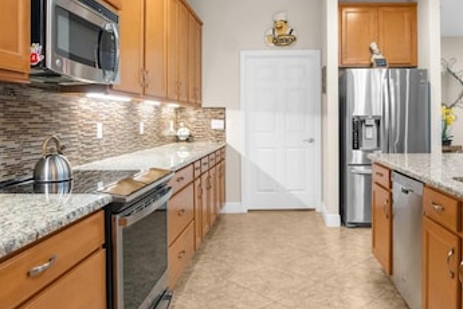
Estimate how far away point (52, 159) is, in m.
1.688
